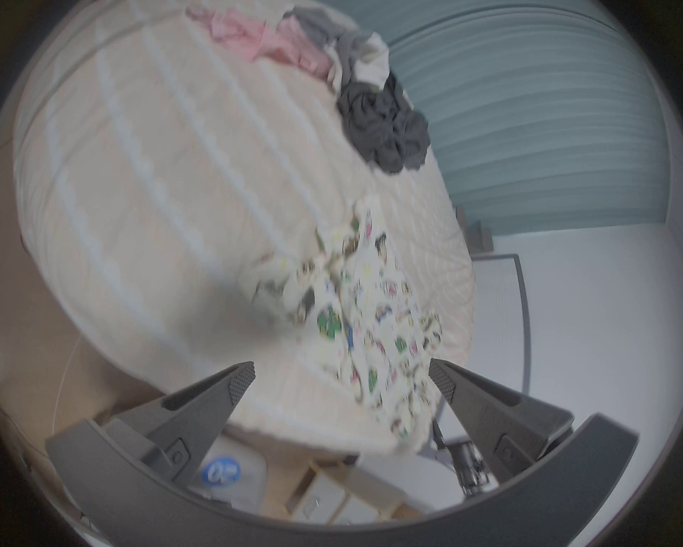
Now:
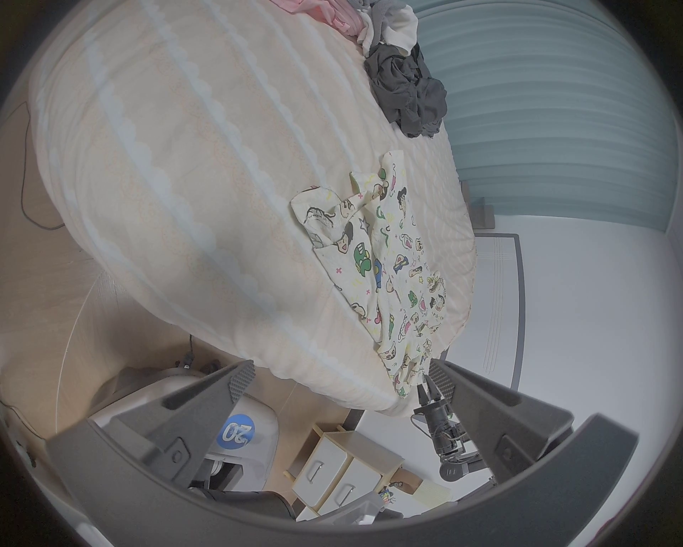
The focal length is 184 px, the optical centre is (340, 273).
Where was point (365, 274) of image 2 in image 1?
[335, 335]
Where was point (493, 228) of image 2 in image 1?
[492, 250]
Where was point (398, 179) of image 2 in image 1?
[374, 226]
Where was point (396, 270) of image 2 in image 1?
[379, 320]
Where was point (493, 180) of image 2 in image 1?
[488, 201]
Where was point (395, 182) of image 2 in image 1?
[370, 230]
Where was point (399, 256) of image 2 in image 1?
[379, 306]
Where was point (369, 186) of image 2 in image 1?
[337, 241]
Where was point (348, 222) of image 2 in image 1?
[308, 288]
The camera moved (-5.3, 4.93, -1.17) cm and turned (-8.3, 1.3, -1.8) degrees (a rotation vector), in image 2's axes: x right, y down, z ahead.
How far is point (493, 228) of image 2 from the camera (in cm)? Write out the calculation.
In image 1: (492, 250)
Lens distortion: too large to triangulate
Depth by eye ≈ 127.6 cm
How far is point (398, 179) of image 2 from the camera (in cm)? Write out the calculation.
In image 1: (374, 226)
Lens distortion: too large to triangulate
Depth by eye ≈ 32.1 cm
